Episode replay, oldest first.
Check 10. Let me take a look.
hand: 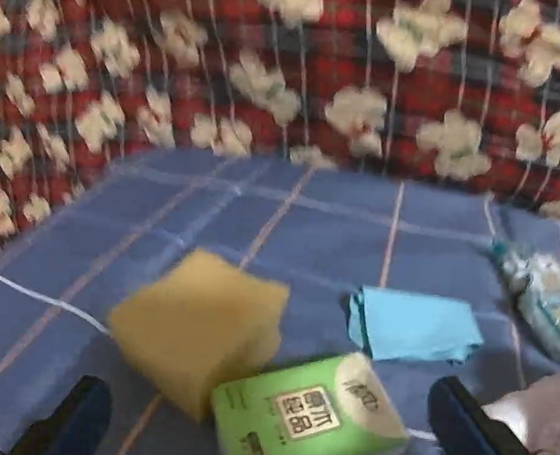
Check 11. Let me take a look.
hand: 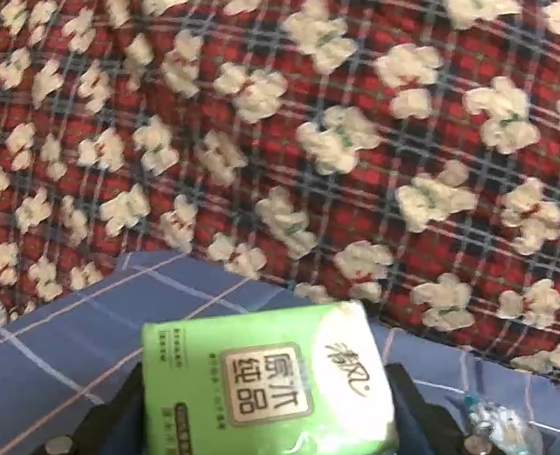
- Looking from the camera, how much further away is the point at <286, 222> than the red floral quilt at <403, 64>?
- Approximately 9.1 cm.
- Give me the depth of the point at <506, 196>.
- Looks like 32.6 cm.
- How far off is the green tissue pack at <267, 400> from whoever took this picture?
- Roughly 9.1 cm from the viewpoint.
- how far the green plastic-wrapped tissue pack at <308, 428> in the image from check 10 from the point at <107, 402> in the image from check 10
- Looks like 7.3 cm.
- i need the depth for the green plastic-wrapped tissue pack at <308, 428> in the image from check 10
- I'd estimate 12.6 cm.
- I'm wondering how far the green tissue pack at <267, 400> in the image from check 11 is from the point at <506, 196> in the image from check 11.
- It's about 33.4 cm.
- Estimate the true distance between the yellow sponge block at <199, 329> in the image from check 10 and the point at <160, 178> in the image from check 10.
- That's roughly 24.9 cm.
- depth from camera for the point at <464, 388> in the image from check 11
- I'd estimate 31.7 cm.
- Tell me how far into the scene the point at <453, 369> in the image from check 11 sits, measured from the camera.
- It's 34.9 cm away.
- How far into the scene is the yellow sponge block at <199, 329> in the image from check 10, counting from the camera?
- Roughly 15.2 cm from the viewpoint.
